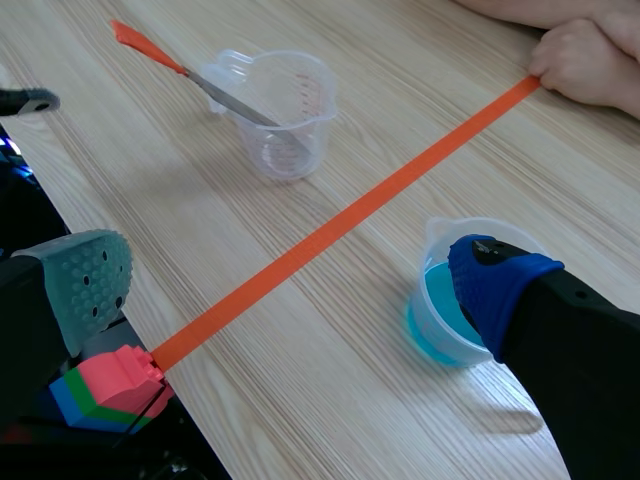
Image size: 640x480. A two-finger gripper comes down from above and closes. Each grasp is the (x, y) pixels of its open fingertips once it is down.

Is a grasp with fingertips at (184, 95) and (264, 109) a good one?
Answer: Yes

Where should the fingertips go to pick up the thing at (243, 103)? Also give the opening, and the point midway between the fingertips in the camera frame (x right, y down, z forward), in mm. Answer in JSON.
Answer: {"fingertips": [[128, 93], [232, 39]], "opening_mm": 80, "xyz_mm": [-92, -112, 252]}

